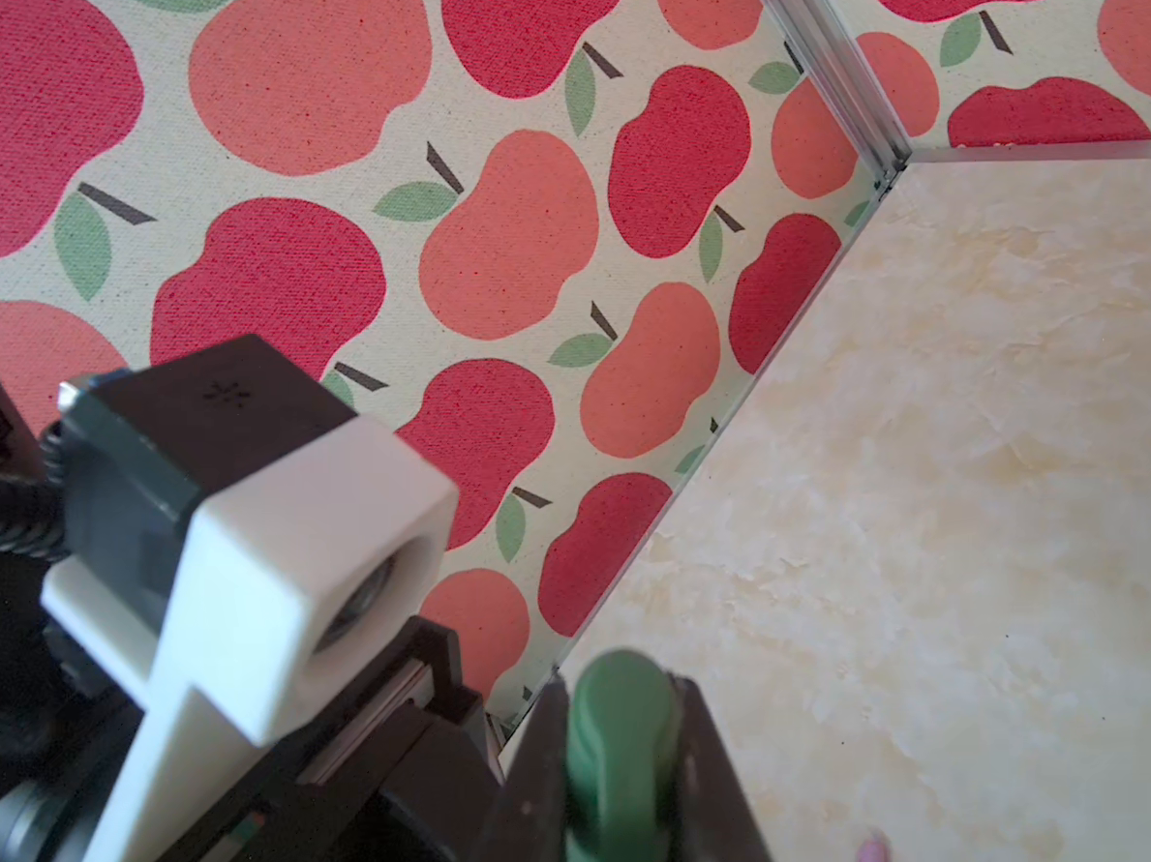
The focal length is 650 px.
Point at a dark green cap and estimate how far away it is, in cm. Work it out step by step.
Location: (617, 757)
Edges: (567, 799), (667, 804)
Apparent size = √((667 - 567)² + (804 - 799)²) = 100 px
Actual size ≈ 1.1 cm
Distance = focal length · actual size / apparent size = 650 · 1.1 / 100 = 7.2 cm
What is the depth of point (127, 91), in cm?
44.4
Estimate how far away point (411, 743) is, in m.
0.13
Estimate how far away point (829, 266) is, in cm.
76.9
